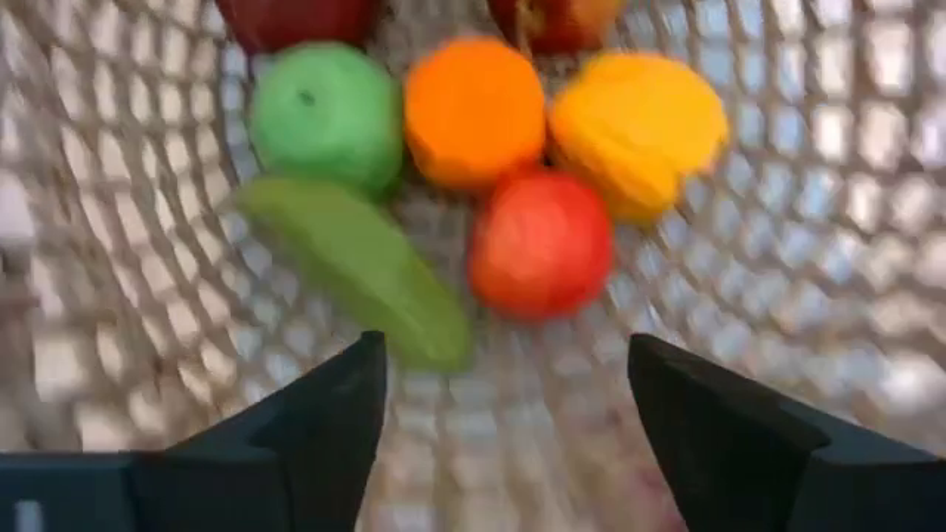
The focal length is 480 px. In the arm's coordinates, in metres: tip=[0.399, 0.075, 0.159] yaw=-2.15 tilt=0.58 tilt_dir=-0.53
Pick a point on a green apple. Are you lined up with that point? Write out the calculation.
Green apple: pixel (327, 116)
Spot straight below the gripper: (499, 365)
Gap right in the image ≈ -0.079 m
Gap up in the image ≈ 0.111 m
Image right, in the arm's axes = (cos(yaw), sin(yaw)) = (cos(-2.15), sin(-2.15)) = (-0.547, -0.837)
Image up, in the arm's axes = (-sin(yaw), cos(yaw)) = (0.837, -0.547)
Move = gap right * image right + gap up * image up = -0.079 * (-0.547, -0.837) + 0.111 * (0.837, -0.547) = (0.136, 0.005) m
New position = tip + move = (0.399, 0.075) + (0.136, 0.005) = (0.535, 0.080) m
Length of the move = sqrt(0.136^2 + 0.005^2) = 0.136 m
Lined up (within 0.02 m)? 0.136 >= 0.02, so no
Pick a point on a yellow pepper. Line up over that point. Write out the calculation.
Yellow pepper: pixel (636, 124)
Spot straight below the gripper: (499, 365)
Gap right in the image ≈ 0.061 m
Gap up in the image ≈ 0.107 m
Image right, in the arm's axes = (cos(yaw), sin(yaw)) = (cos(-2.15), sin(-2.15)) = (-0.547, -0.837)
Image up, in the arm's axes = (-sin(yaw), cos(yaw)) = (0.837, -0.547)
Move = gap right * image right + gap up * image up = 0.061 * (-0.547, -0.837) + 0.107 * (0.837, -0.547) = (0.056, -0.110) m
New position = tip + move = (0.399, 0.075) + (0.056, -0.110) = (0.455, -0.035) m
Length of the move = sqrt(0.056^2 + (-0.110)^2) = 0.123 m
Lined up to begin with (within 0.02 m)? 0.123 >= 0.02, so no
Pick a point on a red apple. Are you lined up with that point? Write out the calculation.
Red apple: pixel (540, 244)
Spot straight below the gripper: (499, 365)
Gap right in the image ≈ 0.015 m
Gap up in the image ≈ 0.050 m
Image right, in the arm's axes = (cos(yaw), sin(yaw)) = (cos(-2.15), sin(-2.15)) = (-0.547, -0.837)
Image up, in the arm's axes = (-sin(yaw), cos(yaw)) = (0.837, -0.547)
Move = gap right * image right + gap up * image up = 0.015 * (-0.547, -0.837) + 0.050 * (0.837, -0.547) = (0.034, -0.040) m
New position = tip + move = (0.399, 0.075) + (0.034, -0.040) = (0.433, 0.035) m
Length of the move = sqrt(0.034^2 + (-0.040)^2) = 0.052 m
Lined up (within 0.02 m)? 0.052 >= 0.02, so no
